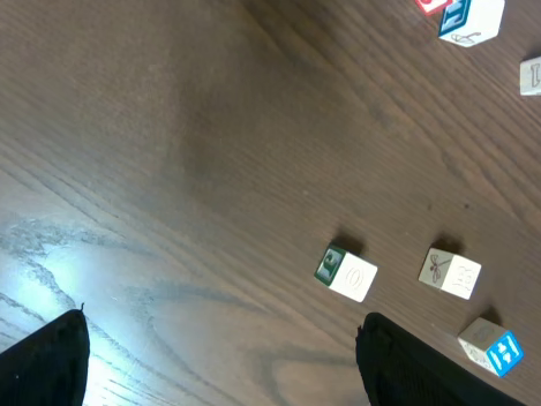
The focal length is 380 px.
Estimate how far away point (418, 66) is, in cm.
31.2
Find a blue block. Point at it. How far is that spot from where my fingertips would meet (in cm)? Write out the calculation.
Where the fingertips would meet: at (220, 332), depth ≈ 9.5 cm
Blue block: at (504, 353), depth ≈ 31.2 cm
Forward = object depth - fingertip depth = 31.2 - 9.5 = 21.7 cm
Right of the fingertips ≈ 23.7 cm
Down from the fingertips ≈ 9.6 cm
Distance = √(forward² + right² + down²) = √(21.7² + 23.7² + 9.6²) = 33.5 cm
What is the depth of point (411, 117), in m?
0.31
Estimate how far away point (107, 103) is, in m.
0.26
